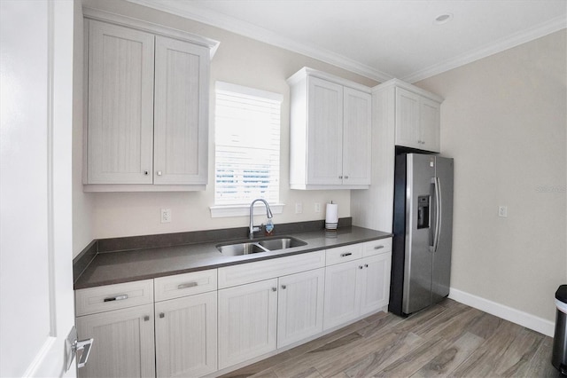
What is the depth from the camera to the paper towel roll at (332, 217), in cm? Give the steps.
Opposite edges: (331, 202), (330, 229)
True span parallel to the image plane ≈ 31.9 cm
Span in the image = √((331 - 330)² + (229 - 202)²) = 27 px
Focal length ≈ 250 px
Distance from the camera = focal length · true span / span in the image = 250 · 31.9 / 27 = 295.4 cm
